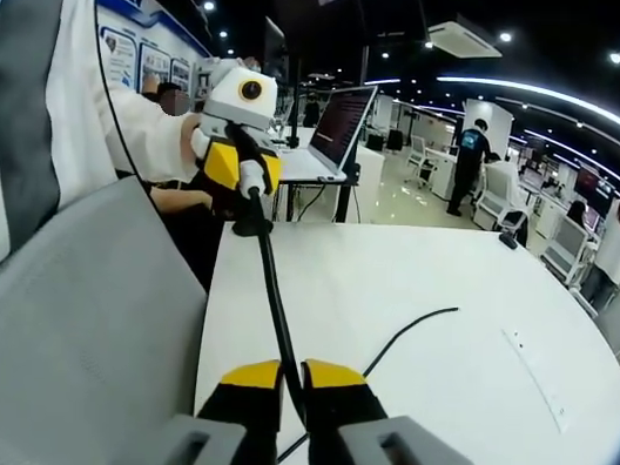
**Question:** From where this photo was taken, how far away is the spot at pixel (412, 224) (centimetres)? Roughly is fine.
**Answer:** 264 centimetres

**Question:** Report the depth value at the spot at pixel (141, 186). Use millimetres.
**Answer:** 288 millimetres

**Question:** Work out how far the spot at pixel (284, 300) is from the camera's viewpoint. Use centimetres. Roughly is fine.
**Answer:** 41 centimetres

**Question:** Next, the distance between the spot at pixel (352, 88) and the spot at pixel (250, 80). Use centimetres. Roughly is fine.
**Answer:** 50 centimetres

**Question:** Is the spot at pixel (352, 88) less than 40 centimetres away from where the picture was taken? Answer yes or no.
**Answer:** no

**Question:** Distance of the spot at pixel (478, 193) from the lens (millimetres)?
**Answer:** 2824 millimetres

